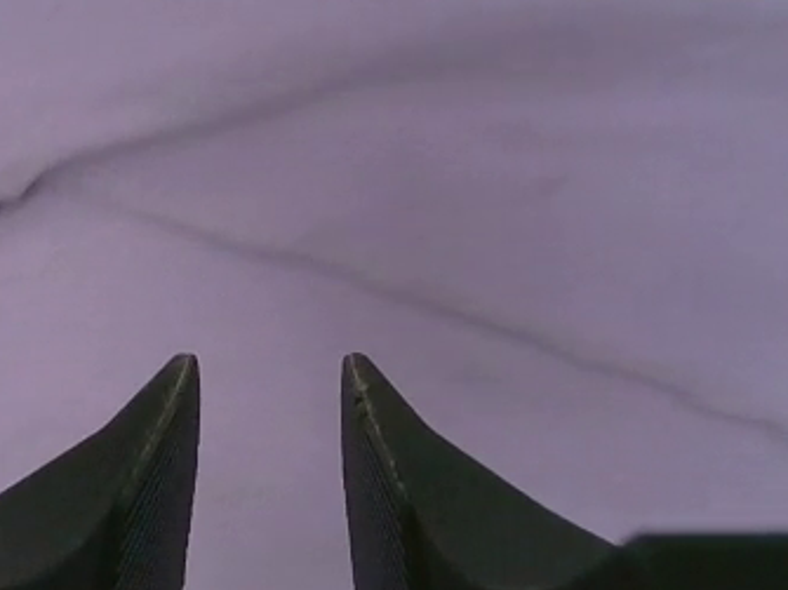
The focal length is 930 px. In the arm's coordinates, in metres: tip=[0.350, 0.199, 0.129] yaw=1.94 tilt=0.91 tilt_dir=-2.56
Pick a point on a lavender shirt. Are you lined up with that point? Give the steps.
Lavender shirt: at (464, 200)
Going straight down, the gripper lands at: (379, 328)
Offset right in the image ≈ 0.023 m
Offset up in the image ≈ 0.035 m
Image right, in the arm's axes = (cos(yaw), sin(yaw)) = (cos(1.94), sin(1.94)) = (-0.361, 0.933)
Image up, in the arm's axes = (-sin(yaw), cos(yaw)) = (-0.933, -0.361)
Move = offset right × image right + offset up × image up = 0.023 × (-0.361, 0.933) + 0.035 × (-0.933, -0.361) = (-0.041, 0.009) m
Target = tip + move = (0.350, 0.199) + (-0.041, 0.009) = (0.309, 0.208) m
Length of the move = √((-0.041)² + 0.009²) = 0.042 m
Lined up (within 0.02 m)? 0.042 ≥ 0.02, so no
